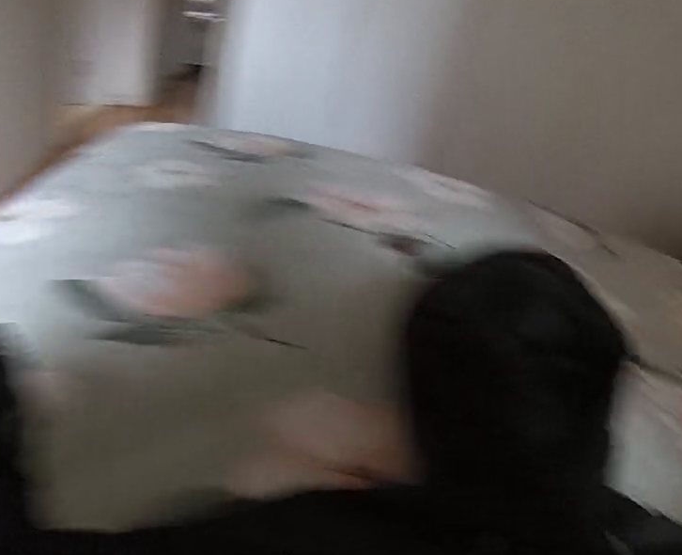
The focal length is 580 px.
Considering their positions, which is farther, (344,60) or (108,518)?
(344,60)

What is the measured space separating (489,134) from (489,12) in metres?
0.411

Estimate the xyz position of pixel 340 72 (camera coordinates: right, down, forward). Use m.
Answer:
(0.010, -0.676, 1.810)

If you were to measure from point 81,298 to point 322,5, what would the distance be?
1488mm

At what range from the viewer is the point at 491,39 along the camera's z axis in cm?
169.0

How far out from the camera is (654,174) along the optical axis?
1781mm

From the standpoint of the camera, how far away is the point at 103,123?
3154 millimetres

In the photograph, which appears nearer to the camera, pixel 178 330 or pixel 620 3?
pixel 178 330

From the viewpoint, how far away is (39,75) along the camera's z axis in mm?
2172

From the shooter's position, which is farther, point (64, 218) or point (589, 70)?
point (589, 70)

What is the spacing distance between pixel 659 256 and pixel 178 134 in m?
1.140

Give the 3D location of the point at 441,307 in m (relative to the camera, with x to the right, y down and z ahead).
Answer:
(0.088, 0.024, 0.504)

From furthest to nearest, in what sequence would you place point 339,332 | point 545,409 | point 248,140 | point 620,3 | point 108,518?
point 620,3, point 248,140, point 339,332, point 545,409, point 108,518

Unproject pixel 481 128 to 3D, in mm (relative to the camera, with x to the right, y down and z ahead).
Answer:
(459, -508, 1832)

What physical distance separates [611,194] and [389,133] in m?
0.781

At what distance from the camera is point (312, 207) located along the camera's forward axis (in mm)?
899

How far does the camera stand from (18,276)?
554 millimetres

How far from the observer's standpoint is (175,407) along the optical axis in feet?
1.425

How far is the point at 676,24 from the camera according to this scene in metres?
1.532

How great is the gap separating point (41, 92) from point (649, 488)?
260.8 centimetres

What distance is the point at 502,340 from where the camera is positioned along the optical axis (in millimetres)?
506

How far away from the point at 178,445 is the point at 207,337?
0.147m

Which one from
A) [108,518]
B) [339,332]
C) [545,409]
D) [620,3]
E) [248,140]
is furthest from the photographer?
[620,3]
